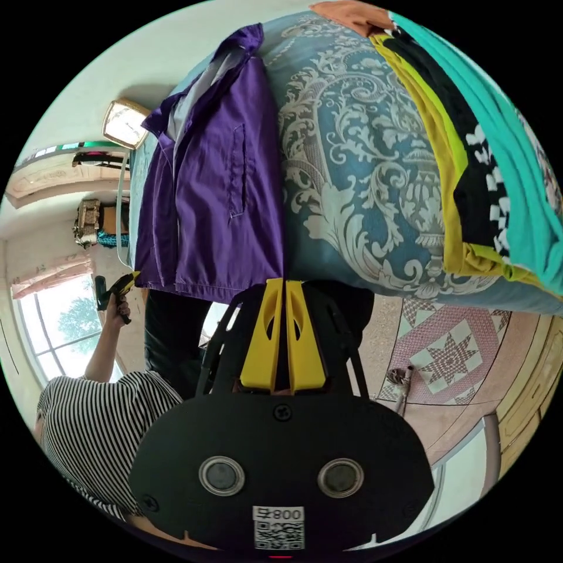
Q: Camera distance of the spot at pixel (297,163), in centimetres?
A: 14.4 cm
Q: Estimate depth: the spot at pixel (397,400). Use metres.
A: 0.527 m
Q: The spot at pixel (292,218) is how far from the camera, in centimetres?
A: 15.7 cm
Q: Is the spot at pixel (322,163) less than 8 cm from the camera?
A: No
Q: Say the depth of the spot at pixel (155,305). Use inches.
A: 14.1 in
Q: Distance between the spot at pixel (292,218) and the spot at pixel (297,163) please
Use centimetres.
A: 6.1 cm
